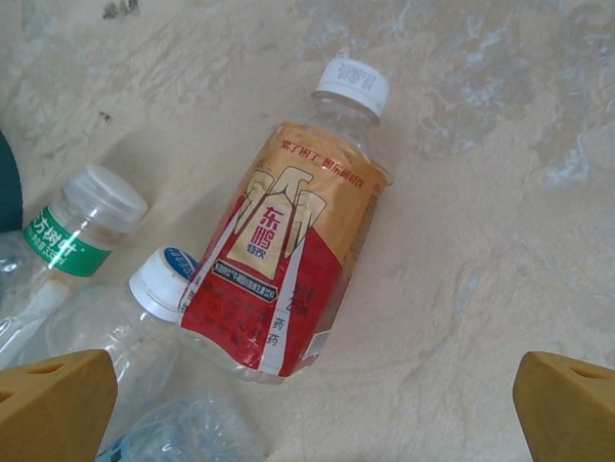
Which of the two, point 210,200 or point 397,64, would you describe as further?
point 210,200

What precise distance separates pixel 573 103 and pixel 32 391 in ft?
0.698

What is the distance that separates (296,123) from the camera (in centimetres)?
15.3

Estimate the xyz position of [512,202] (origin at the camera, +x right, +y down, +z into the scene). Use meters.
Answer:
(0.091, -0.013, 0.178)

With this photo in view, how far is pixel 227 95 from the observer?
0.749 feet

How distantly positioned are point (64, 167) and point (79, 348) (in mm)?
139

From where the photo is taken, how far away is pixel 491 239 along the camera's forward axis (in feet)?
0.587

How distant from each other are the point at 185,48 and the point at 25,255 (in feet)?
0.476

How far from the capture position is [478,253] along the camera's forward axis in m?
0.180

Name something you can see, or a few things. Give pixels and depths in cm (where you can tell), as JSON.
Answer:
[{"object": "green-label bottle", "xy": [68, 233], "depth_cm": 20.2}, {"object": "clear bottle", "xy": [185, 431]}]

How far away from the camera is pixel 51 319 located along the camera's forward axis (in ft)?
0.593

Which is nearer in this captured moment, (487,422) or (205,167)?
(487,422)

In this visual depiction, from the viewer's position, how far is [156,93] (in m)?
0.244

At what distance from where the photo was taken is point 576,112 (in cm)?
17.3

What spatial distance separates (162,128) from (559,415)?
23.3 cm

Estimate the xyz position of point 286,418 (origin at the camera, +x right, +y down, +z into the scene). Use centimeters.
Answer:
(-1.1, 9.2, 19.9)

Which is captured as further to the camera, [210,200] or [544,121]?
[210,200]

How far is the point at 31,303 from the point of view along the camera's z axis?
7.96 inches
